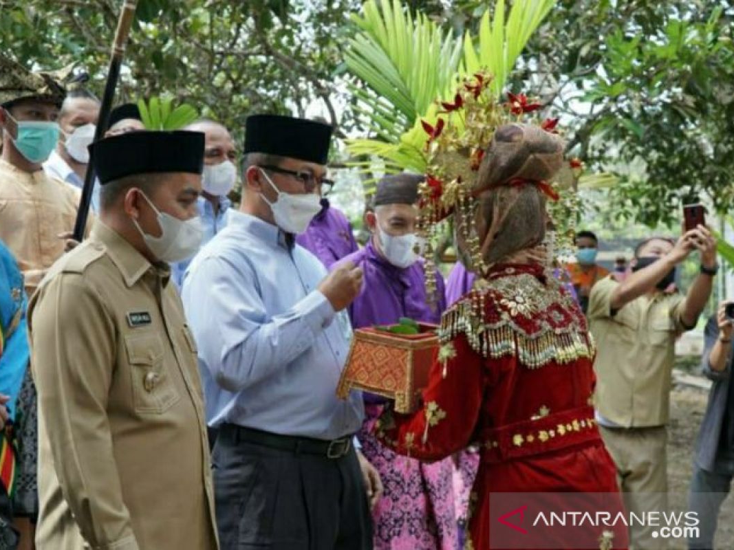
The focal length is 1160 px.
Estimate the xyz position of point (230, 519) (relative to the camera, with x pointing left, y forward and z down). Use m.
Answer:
(0.46, 3.88, 0.82)

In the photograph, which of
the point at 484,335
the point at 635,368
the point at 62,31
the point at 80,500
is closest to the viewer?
the point at 80,500

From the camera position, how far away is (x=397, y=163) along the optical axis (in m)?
4.35

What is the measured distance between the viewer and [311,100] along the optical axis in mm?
9643

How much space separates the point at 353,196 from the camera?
20608 mm

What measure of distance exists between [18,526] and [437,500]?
1.77 meters

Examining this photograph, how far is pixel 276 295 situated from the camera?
4031 mm

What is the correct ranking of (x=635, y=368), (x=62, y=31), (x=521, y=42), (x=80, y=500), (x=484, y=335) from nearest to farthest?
1. (x=80, y=500)
2. (x=484, y=335)
3. (x=521, y=42)
4. (x=635, y=368)
5. (x=62, y=31)

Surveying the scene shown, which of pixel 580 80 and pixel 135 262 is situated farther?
pixel 580 80

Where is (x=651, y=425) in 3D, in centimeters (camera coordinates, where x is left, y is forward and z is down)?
(-174, 715, 92)

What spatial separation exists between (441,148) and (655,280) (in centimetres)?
343

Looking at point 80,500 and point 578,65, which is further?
point 578,65

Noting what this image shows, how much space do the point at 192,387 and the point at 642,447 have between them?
4.63 metres

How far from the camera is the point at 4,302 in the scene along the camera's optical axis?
149 inches

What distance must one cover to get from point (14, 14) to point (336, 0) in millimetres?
3085

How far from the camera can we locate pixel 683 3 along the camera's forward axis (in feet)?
25.3

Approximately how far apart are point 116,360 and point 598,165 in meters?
8.41

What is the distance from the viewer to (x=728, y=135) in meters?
8.75

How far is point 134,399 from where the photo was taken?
2.96 m

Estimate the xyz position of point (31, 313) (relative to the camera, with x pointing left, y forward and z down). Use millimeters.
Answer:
(872, 3011, 99)

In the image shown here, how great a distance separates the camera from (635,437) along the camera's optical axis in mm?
7213

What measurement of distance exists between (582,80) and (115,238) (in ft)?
17.4
